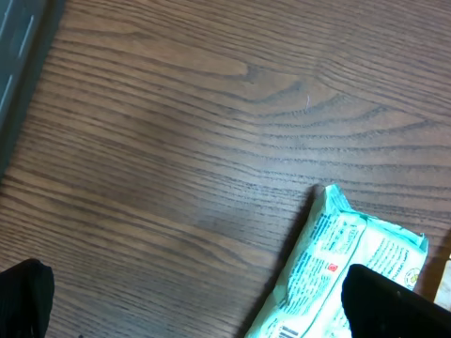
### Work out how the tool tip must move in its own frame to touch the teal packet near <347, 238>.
Right by 3.6 in, down by 1.8 in and forward by 2.9 in

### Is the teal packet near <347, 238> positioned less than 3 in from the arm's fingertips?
No

